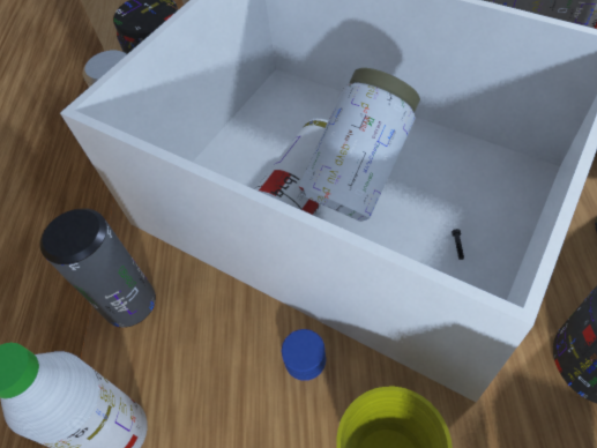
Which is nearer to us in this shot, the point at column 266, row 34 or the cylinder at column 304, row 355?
The cylinder at column 304, row 355
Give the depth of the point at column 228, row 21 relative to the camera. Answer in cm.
57.3 centimeters
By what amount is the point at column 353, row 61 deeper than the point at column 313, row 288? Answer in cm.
17.8 centimeters
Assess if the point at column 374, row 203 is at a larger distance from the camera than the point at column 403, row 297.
Yep
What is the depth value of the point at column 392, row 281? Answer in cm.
35.3 centimeters
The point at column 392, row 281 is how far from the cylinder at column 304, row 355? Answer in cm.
13.6 centimeters
